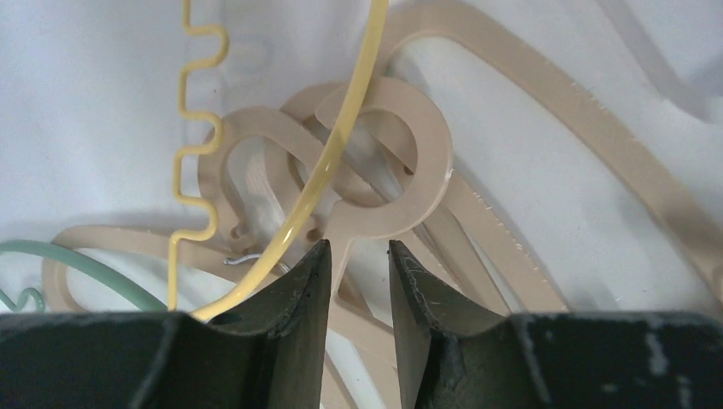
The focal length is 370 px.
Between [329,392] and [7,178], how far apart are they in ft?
0.99

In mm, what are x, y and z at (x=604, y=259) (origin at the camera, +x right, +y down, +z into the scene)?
(119, 27, 180)

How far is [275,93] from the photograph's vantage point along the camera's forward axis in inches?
8.61

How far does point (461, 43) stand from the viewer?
0.19 meters

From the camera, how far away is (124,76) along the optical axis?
0.819ft

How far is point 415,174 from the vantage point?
0.18m

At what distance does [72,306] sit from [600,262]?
358 millimetres

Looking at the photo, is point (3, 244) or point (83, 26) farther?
point (3, 244)

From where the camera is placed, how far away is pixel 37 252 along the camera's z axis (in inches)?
10.74

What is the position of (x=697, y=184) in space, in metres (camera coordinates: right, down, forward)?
(0.154, -0.010, 0.167)

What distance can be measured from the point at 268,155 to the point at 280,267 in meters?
0.07

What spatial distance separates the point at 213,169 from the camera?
0.750 feet

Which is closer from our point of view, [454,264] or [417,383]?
[417,383]

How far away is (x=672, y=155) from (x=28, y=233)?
0.42 meters

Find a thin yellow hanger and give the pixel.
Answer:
(341,137)

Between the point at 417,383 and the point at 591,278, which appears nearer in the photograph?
the point at 417,383

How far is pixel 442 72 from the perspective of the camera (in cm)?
19.3

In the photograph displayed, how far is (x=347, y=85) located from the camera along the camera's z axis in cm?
19.8
